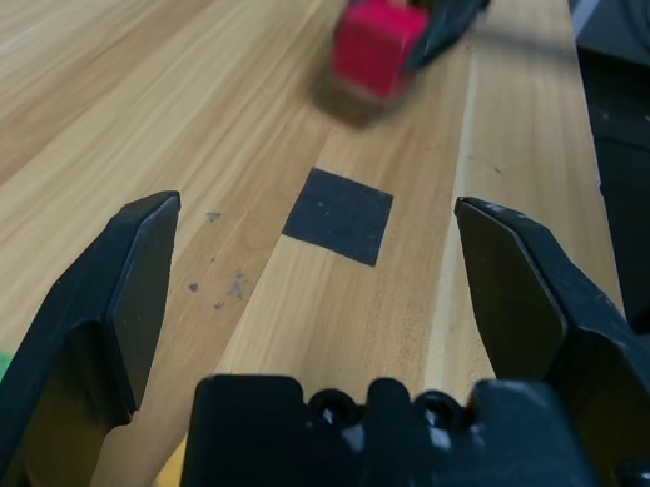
What's the minimum gripper opening that fits around the red block @ x=378, y=30, in cm? Roughly is fine. Don't use digits. -> Five centimetres
What depth would a depth sensor at the camera report for the red block @ x=378, y=30, in cm? Roughly is fine. Don't use digits. -> Twenty-eight centimetres
